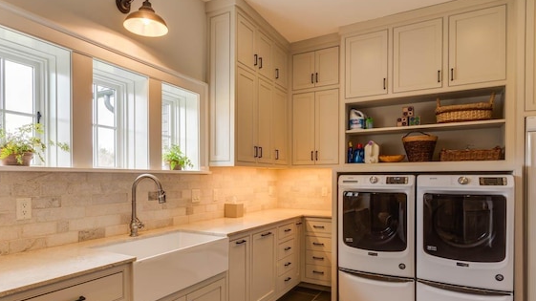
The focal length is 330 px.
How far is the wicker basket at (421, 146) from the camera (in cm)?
314.5
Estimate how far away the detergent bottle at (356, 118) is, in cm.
351.6
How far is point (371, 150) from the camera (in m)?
3.383
